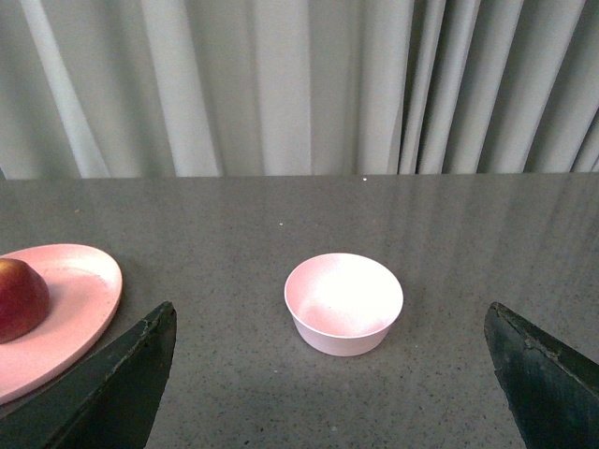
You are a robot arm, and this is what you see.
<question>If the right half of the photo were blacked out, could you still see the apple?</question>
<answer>Yes.</answer>
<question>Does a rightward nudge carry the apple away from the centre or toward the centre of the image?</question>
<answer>Toward the centre.</answer>
